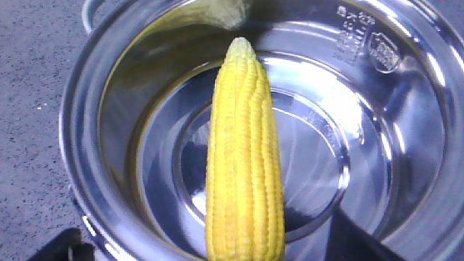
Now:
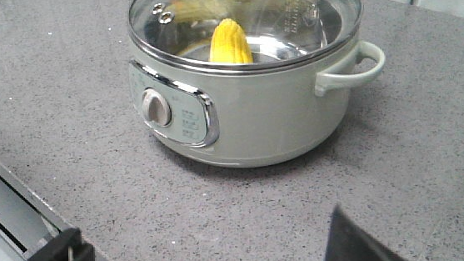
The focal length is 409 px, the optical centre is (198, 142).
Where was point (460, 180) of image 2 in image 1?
out of view
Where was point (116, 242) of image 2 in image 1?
out of view
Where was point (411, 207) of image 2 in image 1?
out of view
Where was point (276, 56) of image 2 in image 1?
[316, 100]
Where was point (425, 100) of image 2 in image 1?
out of view
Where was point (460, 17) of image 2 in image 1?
out of view
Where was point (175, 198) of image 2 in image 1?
out of view
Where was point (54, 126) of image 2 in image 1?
out of view
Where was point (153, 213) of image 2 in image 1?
out of view
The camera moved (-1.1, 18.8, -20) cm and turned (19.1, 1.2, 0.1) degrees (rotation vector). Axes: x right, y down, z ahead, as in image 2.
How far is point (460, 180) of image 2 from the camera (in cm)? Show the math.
Same point in image 1: out of view, so can't triangulate
Depth by eye ≈ 41.6 cm
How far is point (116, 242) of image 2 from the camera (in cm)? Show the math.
Same point in image 1: out of view, so can't triangulate
Depth by eye ≈ 39.1 cm
